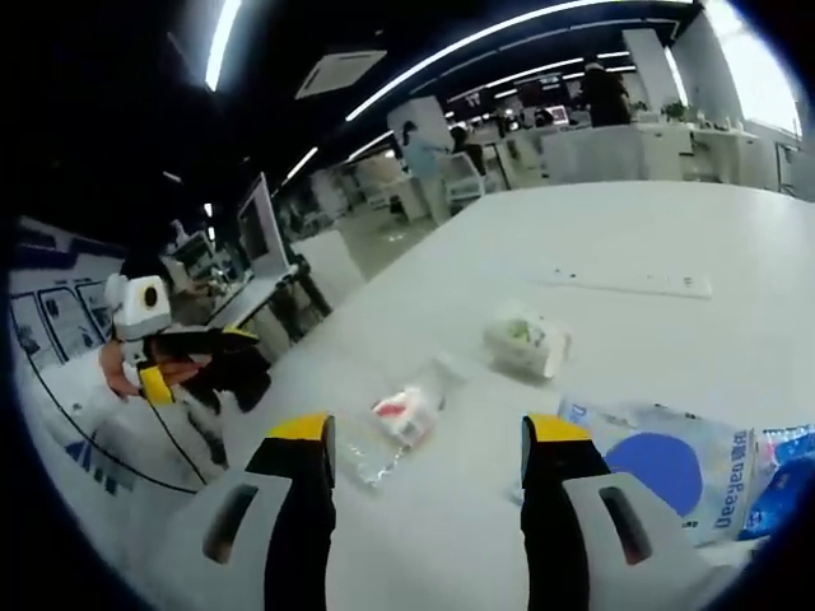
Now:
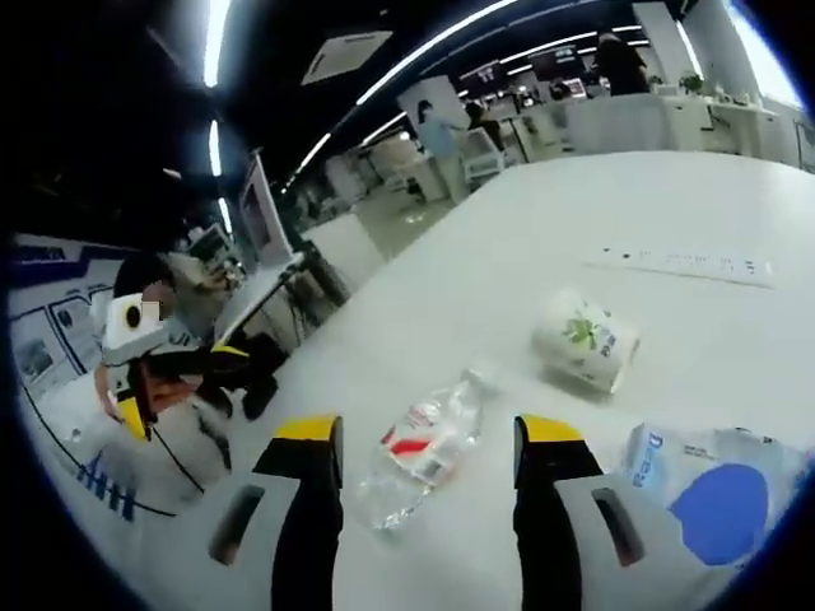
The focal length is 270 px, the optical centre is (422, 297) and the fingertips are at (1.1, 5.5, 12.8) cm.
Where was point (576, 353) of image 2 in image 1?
[516, 346]
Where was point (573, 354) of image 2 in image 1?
[515, 347]
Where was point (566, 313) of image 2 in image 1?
[509, 316]
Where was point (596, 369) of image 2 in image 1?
[532, 357]
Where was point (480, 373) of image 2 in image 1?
[444, 362]
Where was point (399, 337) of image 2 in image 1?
[380, 341]
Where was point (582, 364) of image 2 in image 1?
[521, 355]
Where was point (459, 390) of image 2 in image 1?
[426, 377]
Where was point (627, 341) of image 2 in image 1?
[557, 338]
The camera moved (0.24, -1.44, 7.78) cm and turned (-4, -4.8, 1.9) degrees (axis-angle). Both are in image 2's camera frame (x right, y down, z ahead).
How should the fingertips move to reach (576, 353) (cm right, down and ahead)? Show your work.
Same point in image 1: (516, 346)
Lens distortion: too large to triangulate
Estimated depth ≈ 17.8 cm
Right of the camera ≈ 11.6 cm
Down from the camera ≈ 4.3 cm
From the fingertips = (right, down, depth) - fingertips = (11.6, 4.3, 17.8) - (1.1, 5.5, 12.8) = (10.5, -1.2, 5.0) cm
Would the fingertips close on that exact spot? no
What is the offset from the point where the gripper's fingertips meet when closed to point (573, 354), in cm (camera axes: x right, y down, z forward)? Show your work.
Same point in image 1: (515, 347)
Lens distortion: too large to triangulate
Estimated depth ≈ 18.0 cm
Right of the camera ≈ 11.5 cm
Down from the camera ≈ 4.4 cm
From the fingertips = (right, down, depth) - fingertips = (11.5, 4.4, 18.0) - (1.1, 5.5, 12.8) = (10.4, -1.1, 5.2) cm
Would the fingertips close on that exact spot? no
